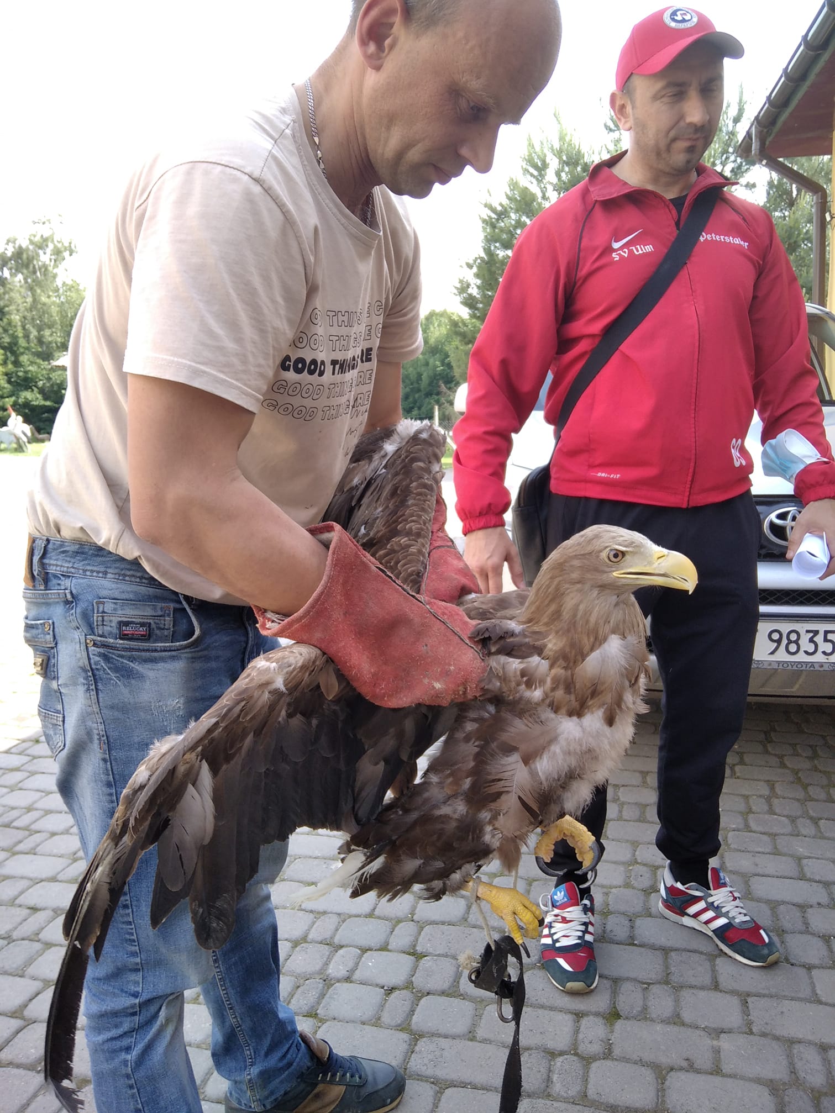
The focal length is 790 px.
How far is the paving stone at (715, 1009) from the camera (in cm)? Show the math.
Edge pixels: (679, 1004), (742, 1014)
Physical span ≈ 24.1 cm
Span in pixels = √((742 − 679)² + (1014 − 1004)²) = 64 px
Depth = focal length × physical span ÷ span in pixels = 790 × 24.1 ÷ 64 = 297.5 cm
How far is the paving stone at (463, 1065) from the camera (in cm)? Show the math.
Edge pixels: (412, 1054), (502, 1068)
Physical span ≈ 32.2 cm
Span in pixels = √((502 − 412)² + (1068 − 1054)²) = 91 px
Depth = focal length × physical span ÷ span in pixels = 790 × 32.2 ÷ 91 = 279.5 cm
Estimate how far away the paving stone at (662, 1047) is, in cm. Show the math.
Edge pixels: (612, 1037), (713, 1051)
Physical span ≈ 36.5 cm
Span in pixels = √((713 − 612)² + (1051 − 1037)²) = 102 px
Depth = focal length × physical span ÷ span in pixels = 790 × 36.5 ÷ 102 = 282.7 cm
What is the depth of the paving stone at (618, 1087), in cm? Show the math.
Edge pixels: (588, 1079), (657, 1089)
Physical span ≈ 23.4 cm
Span in pixels = √((657 − 588)² + (1089 − 1079)²) = 70 px
Depth = focal length × physical span ÷ span in pixels = 790 × 23.4 ÷ 70 = 264.1 cm
